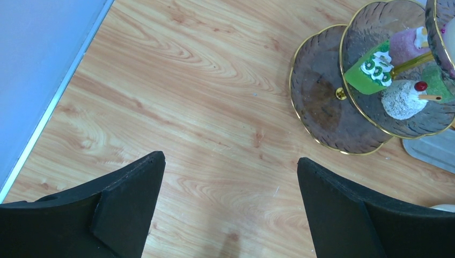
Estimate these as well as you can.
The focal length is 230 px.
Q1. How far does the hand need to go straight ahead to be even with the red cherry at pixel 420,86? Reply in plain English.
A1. Along the gripper's pointing direction, the red cherry at pixel 420,86 lies ahead of the fingertips by 147 mm.

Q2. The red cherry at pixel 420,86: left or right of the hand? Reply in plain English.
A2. To line up with the red cherry at pixel 420,86, the gripper must shift right.

